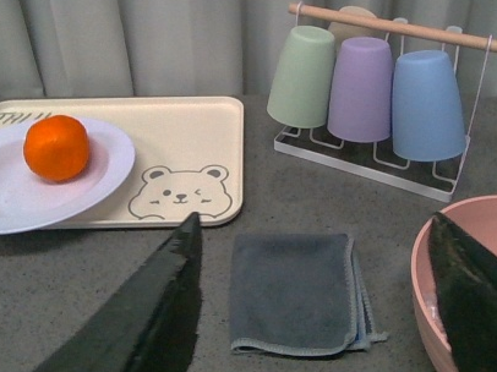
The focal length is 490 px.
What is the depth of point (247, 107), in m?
0.76
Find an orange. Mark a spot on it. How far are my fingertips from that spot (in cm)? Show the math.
Where the fingertips would meet: pixel (304, 224), depth ≈ 10.0 cm
Orange: pixel (58, 140), depth ≈ 55.3 cm
Ahead = object depth - fingertip depth = 55.3 - 10.0 = 45.3 cm
Right of the fingertips ≈ -24.5 cm
Down from the fingertips ≈ 0.6 cm
Straight-line distance = √(ahead² + right² + down²) = √(45.3² + (-24.5)² + 0.6²) = 51.5 cm
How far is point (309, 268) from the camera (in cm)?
46.3
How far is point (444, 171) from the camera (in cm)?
59.5
